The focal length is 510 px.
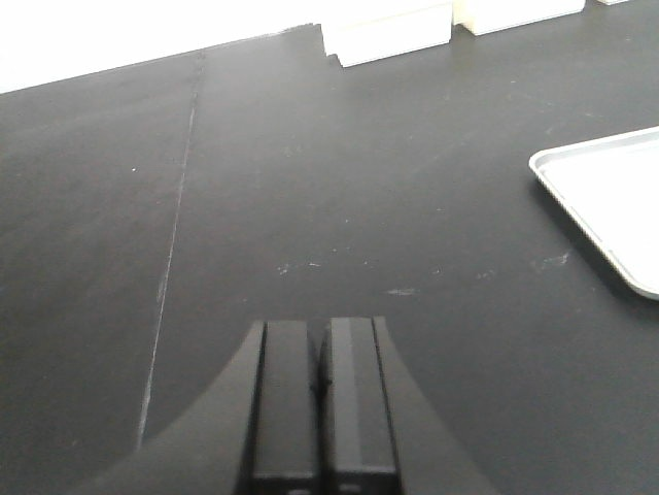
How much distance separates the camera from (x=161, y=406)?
266 millimetres

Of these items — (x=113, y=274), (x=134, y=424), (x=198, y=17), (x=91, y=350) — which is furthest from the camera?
(x=198, y=17)

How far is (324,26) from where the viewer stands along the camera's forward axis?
570 mm

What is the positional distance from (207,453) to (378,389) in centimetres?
3.2

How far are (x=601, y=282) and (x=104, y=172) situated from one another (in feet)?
1.412

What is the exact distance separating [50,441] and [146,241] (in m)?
0.160

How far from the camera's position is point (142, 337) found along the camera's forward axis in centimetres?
30.7

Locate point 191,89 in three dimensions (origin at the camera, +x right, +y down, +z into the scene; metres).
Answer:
(-0.160, -0.171, 0.629)

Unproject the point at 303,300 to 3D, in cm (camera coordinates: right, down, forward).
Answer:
(-1.0, 4.5, 30.8)

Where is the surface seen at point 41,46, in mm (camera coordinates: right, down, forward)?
(-400, -259, 729)

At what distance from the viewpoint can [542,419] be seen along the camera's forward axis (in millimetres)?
226

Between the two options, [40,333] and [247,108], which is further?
[247,108]

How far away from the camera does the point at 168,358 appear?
11.45 inches

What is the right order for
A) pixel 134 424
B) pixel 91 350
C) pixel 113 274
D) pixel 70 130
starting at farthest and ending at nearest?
pixel 70 130
pixel 113 274
pixel 91 350
pixel 134 424

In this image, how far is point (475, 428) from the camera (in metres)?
0.228

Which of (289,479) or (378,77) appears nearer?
(289,479)

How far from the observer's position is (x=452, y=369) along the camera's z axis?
0.830 ft

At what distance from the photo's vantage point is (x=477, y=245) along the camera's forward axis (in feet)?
1.044

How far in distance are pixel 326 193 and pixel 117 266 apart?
164 mm

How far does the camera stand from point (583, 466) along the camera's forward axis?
20.7cm

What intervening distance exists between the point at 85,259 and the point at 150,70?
0.414 m

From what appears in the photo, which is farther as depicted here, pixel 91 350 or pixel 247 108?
pixel 247 108

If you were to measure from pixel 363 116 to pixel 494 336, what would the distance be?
28.1cm
